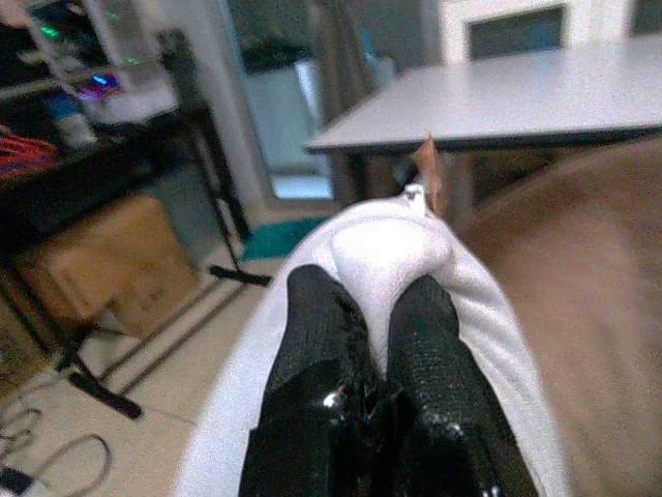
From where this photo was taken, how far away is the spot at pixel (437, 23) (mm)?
Somewhere near 1214 millimetres.
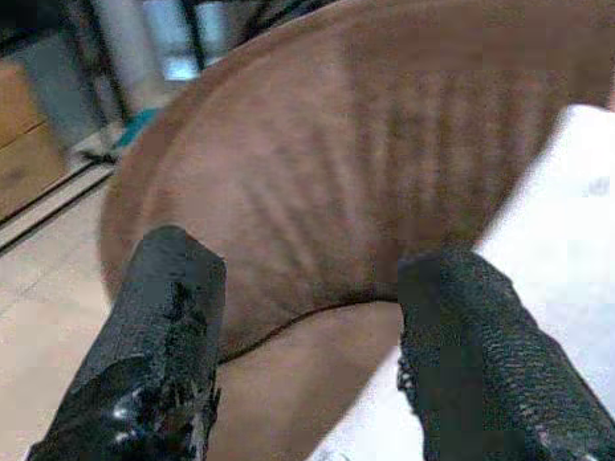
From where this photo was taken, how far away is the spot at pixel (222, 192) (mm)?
Somewhere near 552 millimetres.
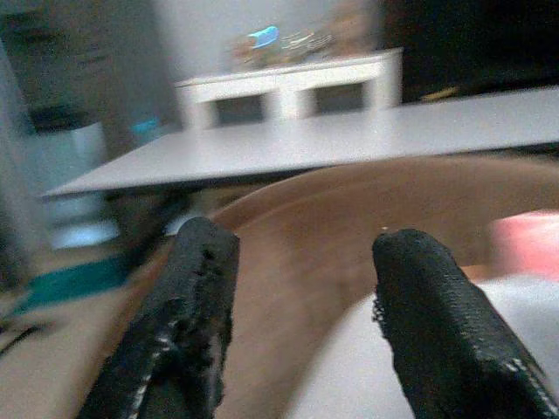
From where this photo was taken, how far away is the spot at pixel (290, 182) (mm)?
Somewhere near 489 millimetres.
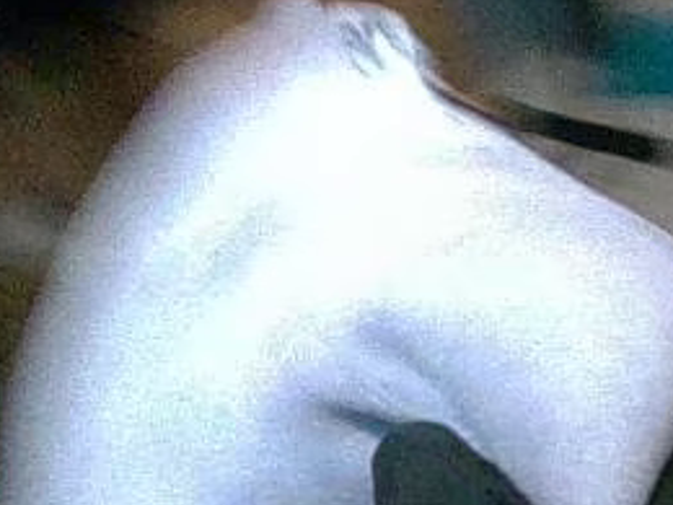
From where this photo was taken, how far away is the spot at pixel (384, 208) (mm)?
Somewhere near 123 millimetres.
